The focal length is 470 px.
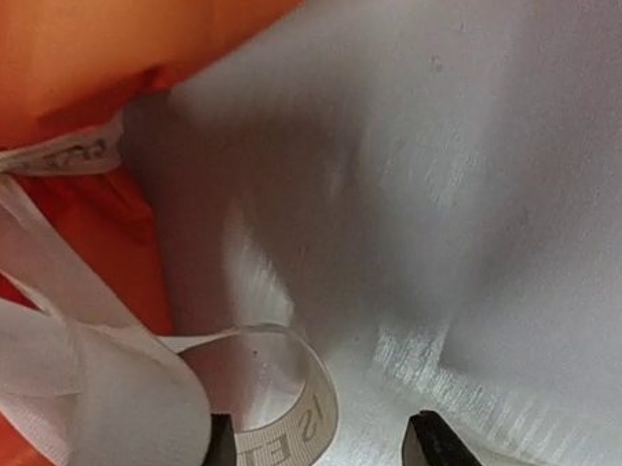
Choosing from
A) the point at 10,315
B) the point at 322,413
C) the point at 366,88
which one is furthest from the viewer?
the point at 322,413

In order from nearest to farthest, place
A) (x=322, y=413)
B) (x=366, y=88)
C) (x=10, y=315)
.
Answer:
(x=10, y=315) < (x=366, y=88) < (x=322, y=413)

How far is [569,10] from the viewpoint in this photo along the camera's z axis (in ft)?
0.253

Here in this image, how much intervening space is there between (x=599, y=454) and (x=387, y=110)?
102 mm

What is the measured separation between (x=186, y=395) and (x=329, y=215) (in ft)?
0.178

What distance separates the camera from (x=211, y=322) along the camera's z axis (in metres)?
0.137

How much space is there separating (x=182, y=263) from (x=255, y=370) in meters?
0.038

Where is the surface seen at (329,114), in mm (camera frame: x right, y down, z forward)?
(4, -27, 104)

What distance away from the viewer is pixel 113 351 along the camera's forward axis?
7.1 centimetres

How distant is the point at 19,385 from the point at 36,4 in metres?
0.068

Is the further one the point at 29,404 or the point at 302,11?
the point at 302,11

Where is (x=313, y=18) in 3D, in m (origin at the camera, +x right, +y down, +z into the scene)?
(0.000, -0.048, 0.100)

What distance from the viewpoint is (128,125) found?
131 mm

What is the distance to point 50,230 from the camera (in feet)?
0.273

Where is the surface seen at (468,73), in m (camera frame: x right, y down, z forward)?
(0.032, -0.032, 0.089)

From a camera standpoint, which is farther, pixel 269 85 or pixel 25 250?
pixel 269 85

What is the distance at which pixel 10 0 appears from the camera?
0.047 metres

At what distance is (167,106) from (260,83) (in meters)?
0.030

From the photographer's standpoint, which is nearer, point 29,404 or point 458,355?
point 29,404

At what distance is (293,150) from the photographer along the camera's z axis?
0.363ft

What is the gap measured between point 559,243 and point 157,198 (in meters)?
0.107

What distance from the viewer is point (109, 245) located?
10.4 centimetres

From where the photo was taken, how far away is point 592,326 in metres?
0.092
